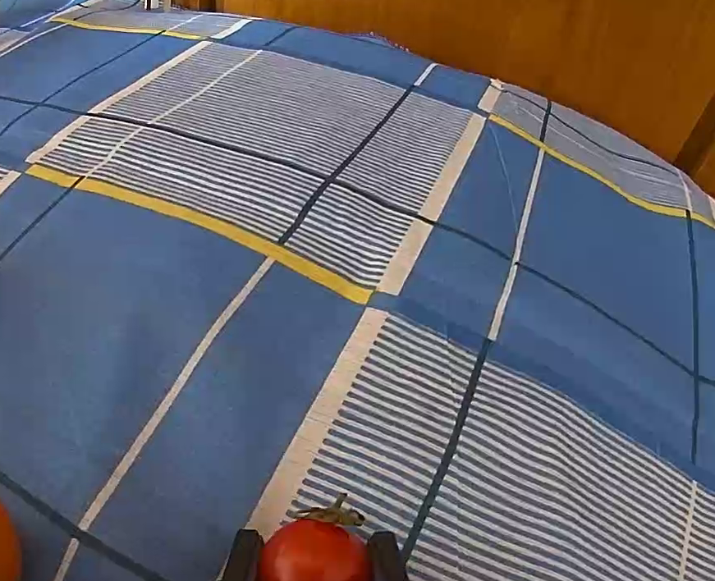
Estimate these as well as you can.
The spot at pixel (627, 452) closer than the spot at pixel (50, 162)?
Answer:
Yes.
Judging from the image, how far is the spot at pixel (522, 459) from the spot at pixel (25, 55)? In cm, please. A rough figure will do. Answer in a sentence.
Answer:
As the crow flies, the spot at pixel (522, 459) to the spot at pixel (25, 55) is 38 centimeters.
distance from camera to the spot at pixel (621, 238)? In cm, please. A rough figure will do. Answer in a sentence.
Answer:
Judging by eye, the spot at pixel (621, 238) is 22 centimeters from the camera.
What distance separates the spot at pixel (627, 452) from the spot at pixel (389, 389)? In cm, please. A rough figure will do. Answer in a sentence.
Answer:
Measured point to point, the spot at pixel (627, 452) and the spot at pixel (389, 389) are 9 centimeters apart.
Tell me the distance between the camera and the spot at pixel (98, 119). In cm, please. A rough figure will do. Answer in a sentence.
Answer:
The camera depth at the spot at pixel (98, 119) is 22 centimeters.
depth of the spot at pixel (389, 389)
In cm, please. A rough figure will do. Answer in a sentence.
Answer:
The image puts the spot at pixel (389, 389) at a depth of 15 centimeters.
